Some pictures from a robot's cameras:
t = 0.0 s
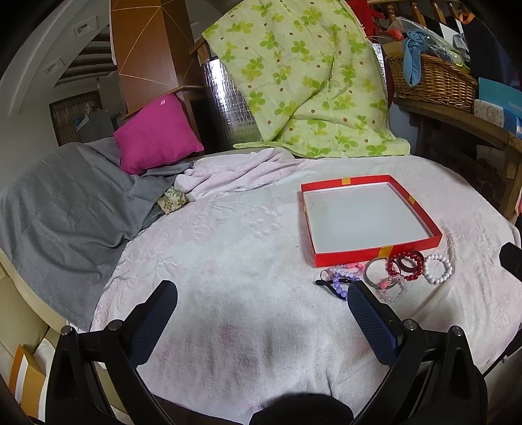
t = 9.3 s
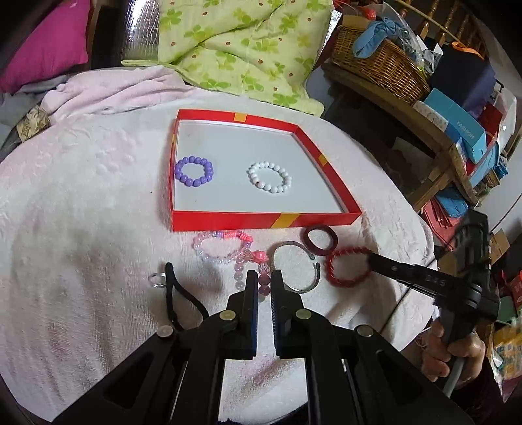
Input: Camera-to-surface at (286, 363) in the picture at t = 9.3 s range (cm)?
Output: 15.1
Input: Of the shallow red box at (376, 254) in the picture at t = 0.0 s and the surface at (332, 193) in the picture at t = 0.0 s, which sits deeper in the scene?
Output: surface at (332, 193) in the picture at t = 0.0 s
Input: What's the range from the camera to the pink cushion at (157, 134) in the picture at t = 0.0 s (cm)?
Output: 72.2
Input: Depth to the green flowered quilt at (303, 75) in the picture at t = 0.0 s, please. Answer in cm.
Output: 75.9
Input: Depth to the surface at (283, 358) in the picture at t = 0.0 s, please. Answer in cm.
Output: 22.2
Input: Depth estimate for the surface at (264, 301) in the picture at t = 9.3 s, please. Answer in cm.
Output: 18.0
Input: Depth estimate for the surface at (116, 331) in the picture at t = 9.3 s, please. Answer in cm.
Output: 11.9
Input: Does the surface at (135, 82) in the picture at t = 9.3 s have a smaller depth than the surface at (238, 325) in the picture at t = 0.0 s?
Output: No.
